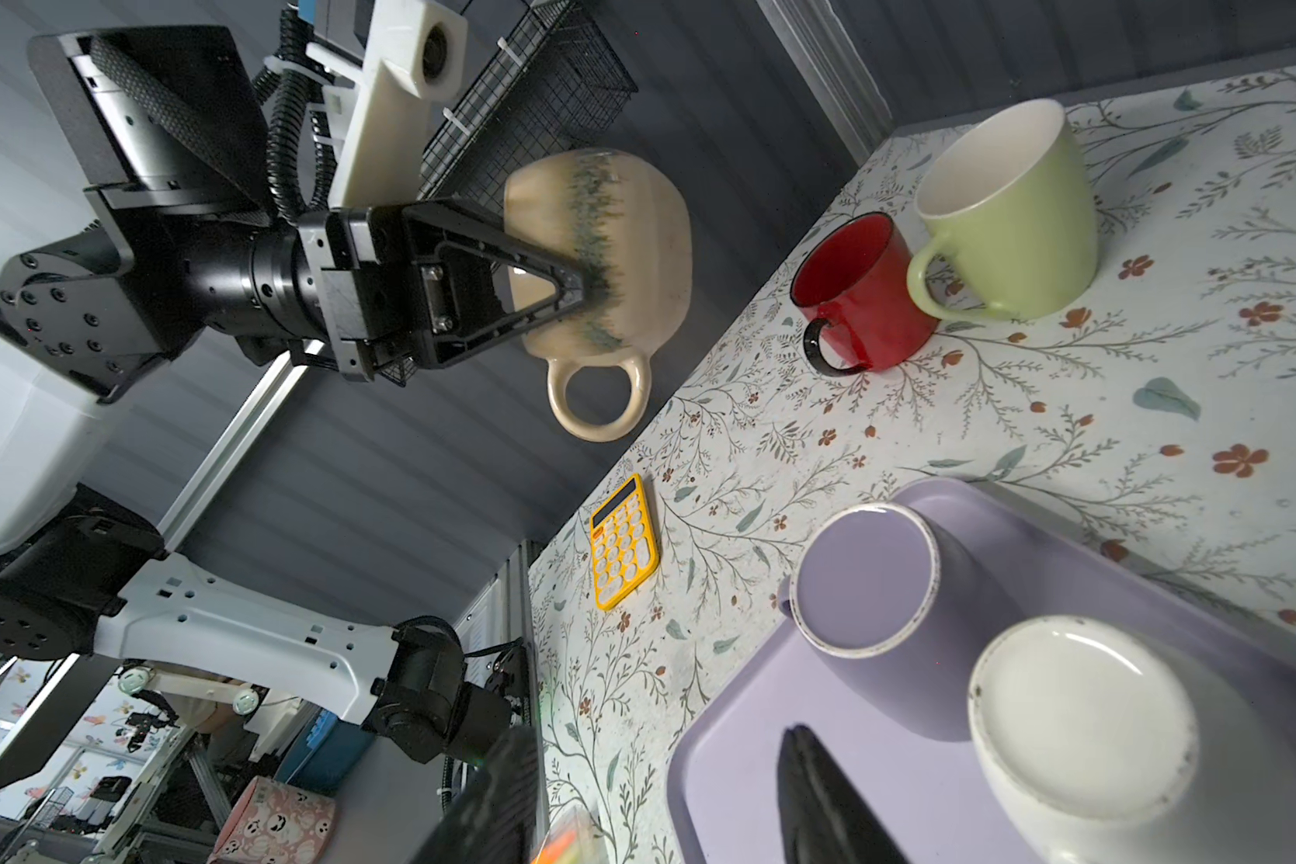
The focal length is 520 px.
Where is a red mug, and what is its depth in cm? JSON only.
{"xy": [859, 289], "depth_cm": 37.2}
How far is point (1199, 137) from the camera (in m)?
0.335
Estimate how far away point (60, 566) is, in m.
0.367
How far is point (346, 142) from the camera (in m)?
0.210
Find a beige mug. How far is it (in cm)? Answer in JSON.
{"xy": [601, 241], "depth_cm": 23.2}
